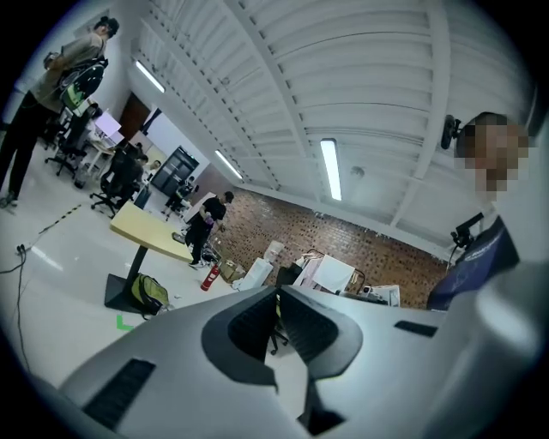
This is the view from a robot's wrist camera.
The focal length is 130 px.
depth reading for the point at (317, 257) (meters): 2.10
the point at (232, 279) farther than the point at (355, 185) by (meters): 0.34
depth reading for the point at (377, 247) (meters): 2.09
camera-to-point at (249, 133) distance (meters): 2.58
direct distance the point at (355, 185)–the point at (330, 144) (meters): 1.28
